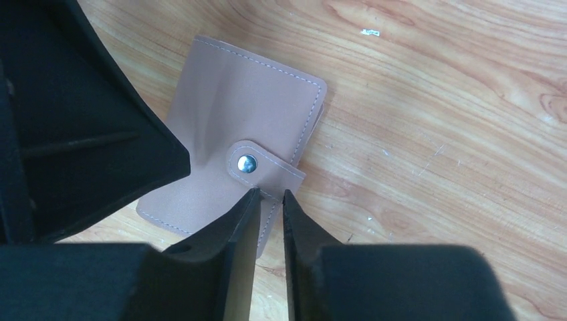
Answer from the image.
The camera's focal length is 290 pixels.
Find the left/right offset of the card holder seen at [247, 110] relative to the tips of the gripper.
left 1 centimeter
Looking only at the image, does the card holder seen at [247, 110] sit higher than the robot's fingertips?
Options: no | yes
yes
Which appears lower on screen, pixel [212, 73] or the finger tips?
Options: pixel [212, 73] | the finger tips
the finger tips
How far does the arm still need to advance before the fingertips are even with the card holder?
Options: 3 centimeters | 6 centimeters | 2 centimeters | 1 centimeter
3 centimeters
